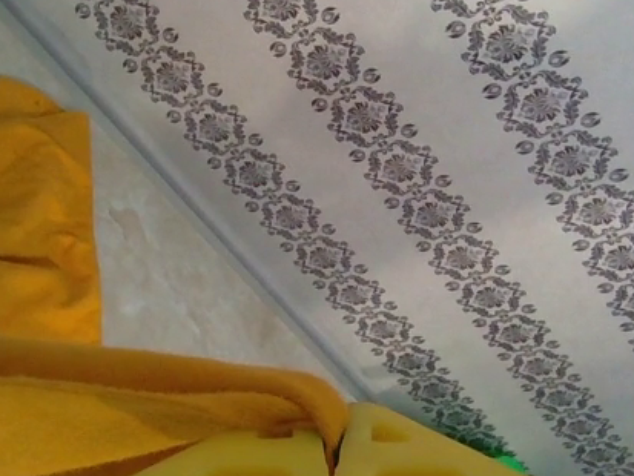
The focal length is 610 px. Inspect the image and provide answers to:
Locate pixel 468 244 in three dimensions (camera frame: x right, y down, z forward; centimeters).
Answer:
(14.8, 0.6, 58.6)

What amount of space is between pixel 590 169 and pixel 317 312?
0.337m

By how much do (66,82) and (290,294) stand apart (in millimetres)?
318

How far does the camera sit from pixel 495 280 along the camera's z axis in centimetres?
60.7

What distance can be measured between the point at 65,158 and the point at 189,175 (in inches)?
5.64

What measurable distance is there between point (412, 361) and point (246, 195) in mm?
284

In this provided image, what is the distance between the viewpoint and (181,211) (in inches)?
23.69

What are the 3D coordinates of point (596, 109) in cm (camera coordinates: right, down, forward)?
(22.1, -10.1, 46.8)

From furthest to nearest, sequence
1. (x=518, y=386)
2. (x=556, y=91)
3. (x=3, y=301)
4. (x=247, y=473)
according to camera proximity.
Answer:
(x=518, y=386) > (x=556, y=91) > (x=3, y=301) > (x=247, y=473)

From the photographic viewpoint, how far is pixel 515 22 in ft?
1.441

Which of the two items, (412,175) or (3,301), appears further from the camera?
(412,175)

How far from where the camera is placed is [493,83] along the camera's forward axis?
0.475 m

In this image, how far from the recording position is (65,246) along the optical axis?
1.528ft

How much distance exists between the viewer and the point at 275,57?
0.506m

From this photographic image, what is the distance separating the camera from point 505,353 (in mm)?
672

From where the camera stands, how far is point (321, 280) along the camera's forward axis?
2.186 feet

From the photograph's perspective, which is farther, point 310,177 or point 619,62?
point 310,177

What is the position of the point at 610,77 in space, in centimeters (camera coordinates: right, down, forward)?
(22.3, -12.2, 44.8)

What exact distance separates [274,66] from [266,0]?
56 mm

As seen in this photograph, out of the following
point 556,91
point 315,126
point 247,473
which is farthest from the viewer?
point 315,126

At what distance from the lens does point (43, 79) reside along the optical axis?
521 mm

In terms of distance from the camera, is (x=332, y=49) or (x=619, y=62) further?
(x=332, y=49)

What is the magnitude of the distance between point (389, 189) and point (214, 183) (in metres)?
0.178
